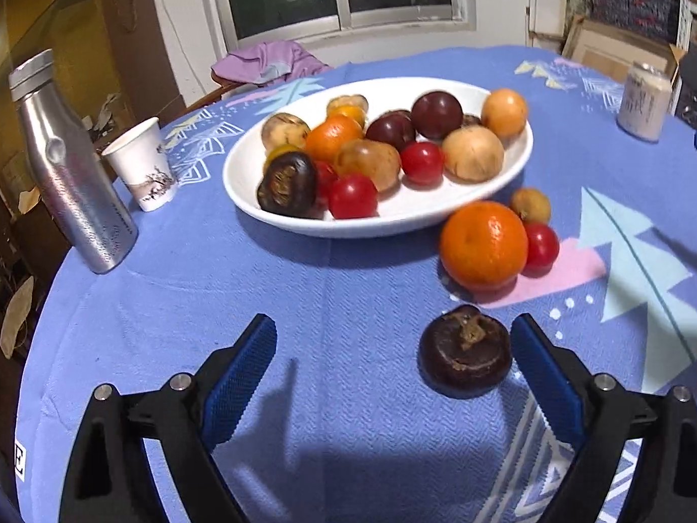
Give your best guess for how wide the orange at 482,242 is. about 4.4cm
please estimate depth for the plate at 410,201 about 20.9cm
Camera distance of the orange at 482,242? about 14.0cm
